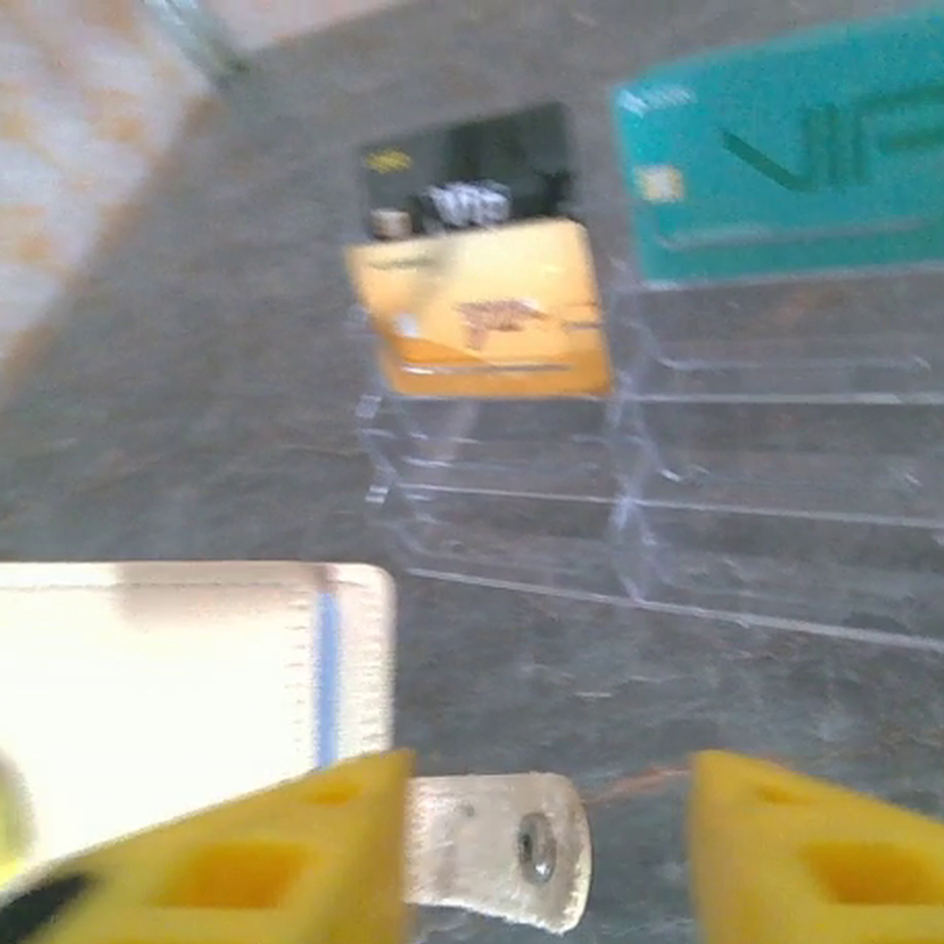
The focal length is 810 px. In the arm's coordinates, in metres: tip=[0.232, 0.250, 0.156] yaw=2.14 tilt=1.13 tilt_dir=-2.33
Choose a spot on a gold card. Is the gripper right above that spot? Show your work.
Gold card: at (485, 314)
Where the gripper would land: (811, 929)
Error right in the picture: about -0.058 m
Error up in the picture: about 0.170 m
Picture right, in the arm's axes = (cos(yaw), sin(yaw)) = (cos(2.14), sin(2.14)) = (-0.539, 0.842)
Picture up, in the arm's axes = (-sin(yaw), cos(yaw)) = (-0.842, -0.539)
Move = error right * picture right + error up * picture up = -0.058 * (-0.539, 0.842) + 0.170 * (-0.842, -0.539) = (-0.112, -0.140) m
New position = tip + move = (0.232, 0.250) + (-0.112, -0.140) = (0.120, 0.110) m
Distance to move = sqrt((-0.112)^2 + (-0.140)^2) = 0.179 m
Lined up (within 0.02 m)? 0.179 >= 0.02, so no
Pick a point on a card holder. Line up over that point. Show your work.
Card holder: at (135, 691)
Where the gripper would land: (811, 929)
Error right in the picture: about -0.069 m
Error up in the picture: about 0.020 m
Picture right, in the arm's axes = (cos(yaw), sin(yaw)) = (cos(2.14), sin(2.14)) = (-0.539, 0.842)
Picture up, in the arm's axes = (-sin(yaw), cos(yaw)) = (-0.842, -0.539)
Move = error right * picture right + error up * picture up = -0.069 * (-0.539, 0.842) + 0.020 * (-0.842, -0.539) = (0.020, -0.069) m
New position = tip + move = (0.232, 0.250) + (0.020, -0.069) = (0.252, 0.181) m
Distance to move = sqrt(0.020^2 + (-0.069)^2) = 0.072 m
Lined up already (within 0.02 m)? 0.072 >= 0.02, so no
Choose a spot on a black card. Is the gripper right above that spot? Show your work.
Black card: at (466, 174)
Where the gripper would land: (811, 929)
Error right in the picture: about -0.050 m
Error up in the picture: about 0.204 m
Picture right, in the arm's axes = (cos(yaw), sin(yaw)) = (cos(2.14), sin(2.14)) = (-0.539, 0.842)
Picture up, in the arm's axes = (-sin(yaw), cos(yaw)) = (-0.842, -0.539)
Move = error right * picture right + error up * picture up = -0.050 * (-0.539, 0.842) + 0.204 * (-0.842, -0.539) = (-0.145, -0.152) m
New position = tip + move = (0.232, 0.250) + (-0.145, -0.152) = (0.087, 0.098) m
Distance to move = sqrt((-0.145)^2 + (-0.152)^2) = 0.210 m
Lined up (within 0.02 m)? 0.210 >= 0.02, so no
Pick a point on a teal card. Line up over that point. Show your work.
Teal card: at (813, 145)
Where the gripper would land: (811, 929)
Error right in the picture: about 0.050 m
Error up in the picture: about 0.159 m
Picture right, in the arm's axes = (cos(yaw), sin(yaw)) = (cos(2.14), sin(2.14)) = (-0.539, 0.842)
Picture up, in the arm's axes = (-sin(yaw), cos(yaw)) = (-0.842, -0.539)
Move = error right * picture right + error up * picture up = 0.050 * (-0.539, 0.842) + 0.159 * (-0.842, -0.539) = (-0.161, -0.044) m
New position = tip + move = (0.232, 0.250) + (-0.161, -0.044) = (0.071, 0.206) m
Distance to move = sqrt((-0.161)^2 + (-0.044)^2) = 0.167 m
Lined up already (within 0.02 m)? 0.167 >= 0.02, so no
